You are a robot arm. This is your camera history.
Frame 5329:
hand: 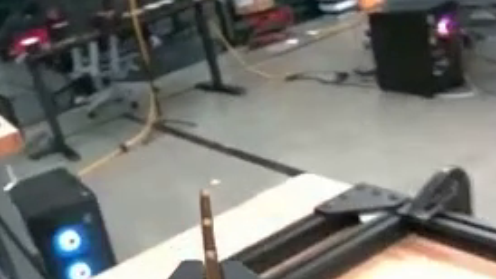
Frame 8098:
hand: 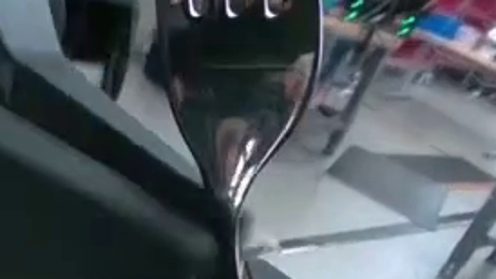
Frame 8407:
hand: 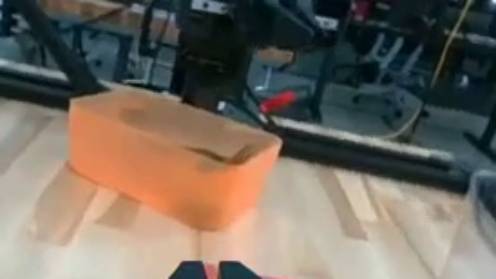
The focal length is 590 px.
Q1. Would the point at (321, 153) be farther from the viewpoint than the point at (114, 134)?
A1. yes

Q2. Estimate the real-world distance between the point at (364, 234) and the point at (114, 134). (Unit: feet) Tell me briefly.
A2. Close to 0.8 feet.

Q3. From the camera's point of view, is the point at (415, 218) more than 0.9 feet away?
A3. yes

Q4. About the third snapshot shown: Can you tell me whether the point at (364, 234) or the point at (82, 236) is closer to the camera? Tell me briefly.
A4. the point at (82, 236)

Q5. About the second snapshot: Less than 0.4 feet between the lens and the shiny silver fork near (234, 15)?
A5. yes

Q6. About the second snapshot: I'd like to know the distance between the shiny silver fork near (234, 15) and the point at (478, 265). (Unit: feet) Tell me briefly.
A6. The distance is about 11.2 feet.

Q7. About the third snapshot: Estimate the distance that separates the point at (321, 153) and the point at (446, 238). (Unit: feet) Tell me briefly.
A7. Around 0.6 feet.

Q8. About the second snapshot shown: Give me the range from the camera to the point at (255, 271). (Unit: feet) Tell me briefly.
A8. About 0.3 feet from the camera.

